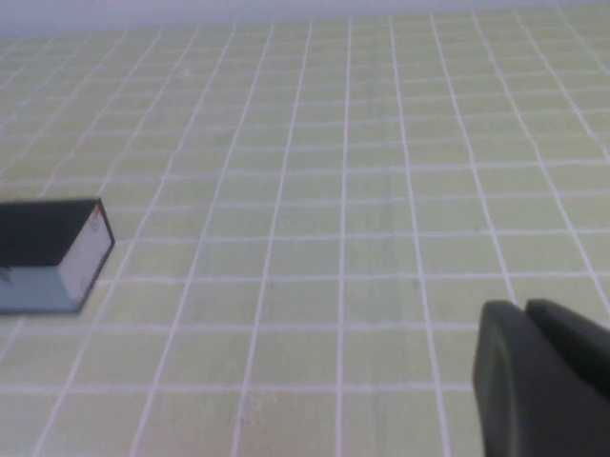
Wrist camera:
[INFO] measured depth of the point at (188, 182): 18.8 in.
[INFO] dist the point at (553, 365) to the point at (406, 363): 8.9 in.
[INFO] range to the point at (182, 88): 24.8 in.
